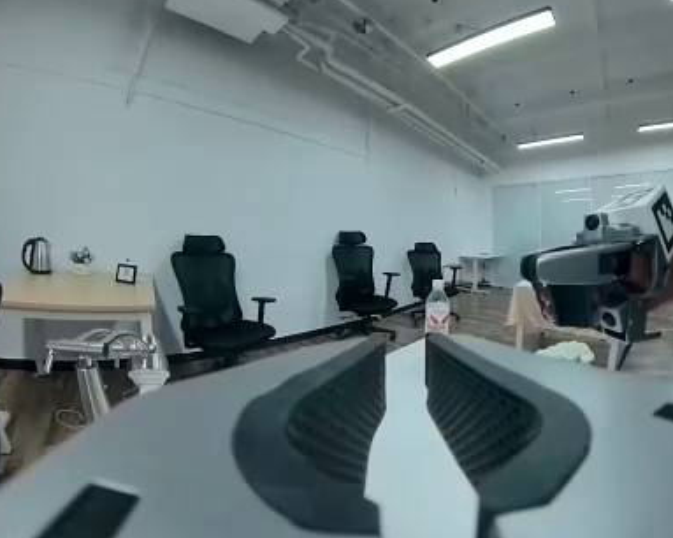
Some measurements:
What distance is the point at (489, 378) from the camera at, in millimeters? Looks like 72 millimeters.
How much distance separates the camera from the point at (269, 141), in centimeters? 230.7 centimeters.
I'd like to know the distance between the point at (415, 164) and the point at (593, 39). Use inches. It's about 110.5 inches.
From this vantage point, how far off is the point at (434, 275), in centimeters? That's 318.4 centimeters.
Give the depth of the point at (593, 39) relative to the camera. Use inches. I'd estimate 49.5 inches.
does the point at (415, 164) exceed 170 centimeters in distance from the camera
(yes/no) Yes
